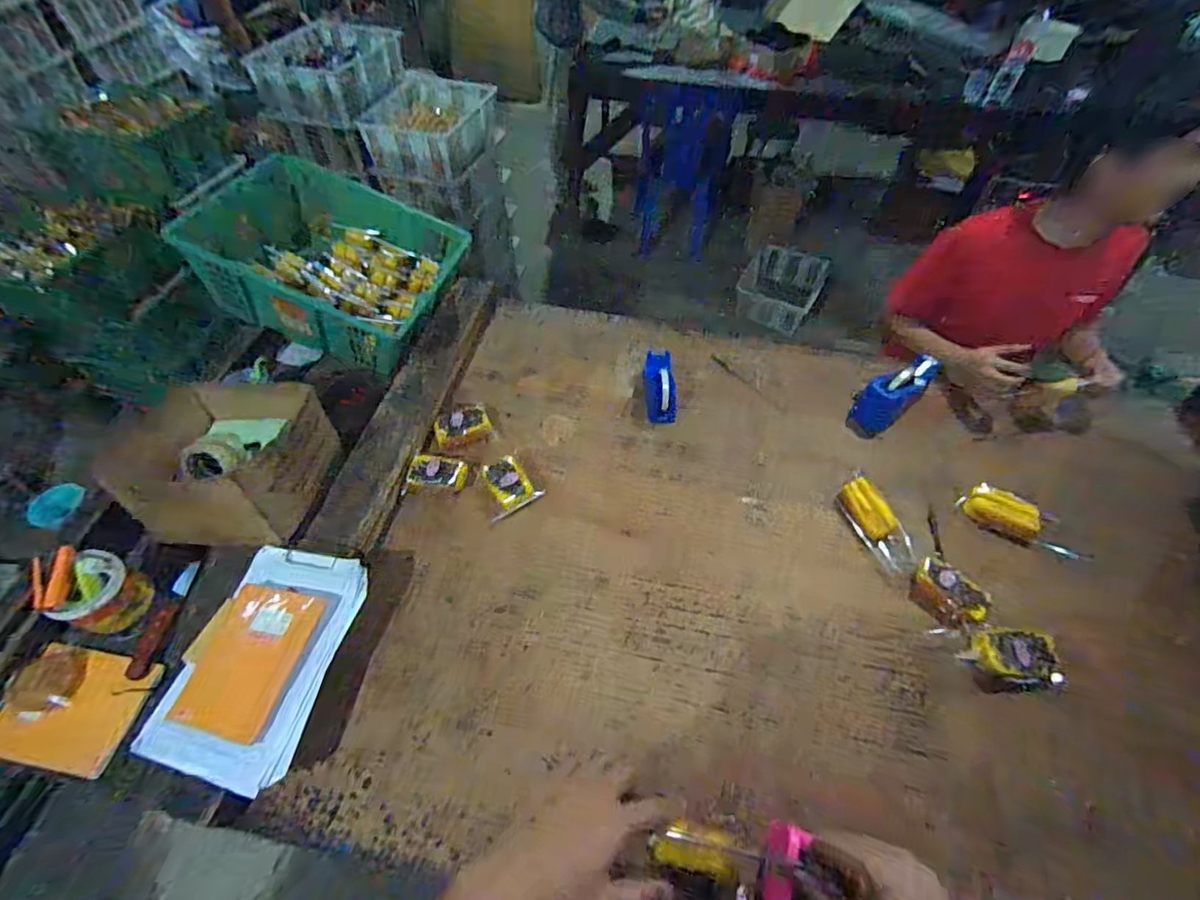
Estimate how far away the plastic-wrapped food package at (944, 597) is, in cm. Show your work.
Endpoints: (913, 568), (984, 624)
Real span ≈ 16.1 cm
Span in pixels = sqrt((984 - 913)^2 + (624 - 568)^2) = 90 px
Focal length ≈ 530 px
Distance from the camera = focal length * real span / span in pixels = 530 * 16.1 / 90 = 94.8 cm
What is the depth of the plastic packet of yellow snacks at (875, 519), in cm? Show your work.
Endpoints: (846, 481), (908, 574)
Real span ≈ 21.8 cm
Span in pixels = sqrt((908 - 846)^2 + (574 - 481)^2) = 112 px
Distance from the camera = focal length * real span / span in pixels = 530 * 21.8 / 112 = 103.2 cm
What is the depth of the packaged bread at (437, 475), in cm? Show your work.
Endpoints: (408, 471), (468, 475)
Real span ≈ 12.3 cm
Span in pixels = sqrt((468 - 408)^2 + (475 - 471)^2) = 60 px
Distance from the camera = focal length * real span / span in pixels = 530 * 12.3 / 60 = 108.7 cm
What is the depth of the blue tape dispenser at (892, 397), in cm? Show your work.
Endpoints: (852, 431), (930, 357)
Real span ≈ 24.3 cm
Span in pixels = sqrt((930 - 852)^2 + (431 - 357)^2) = 108 px
Distance from the camera = focal length * real span / span in pixels = 530 * 24.3 / 108 = 119.2 cm
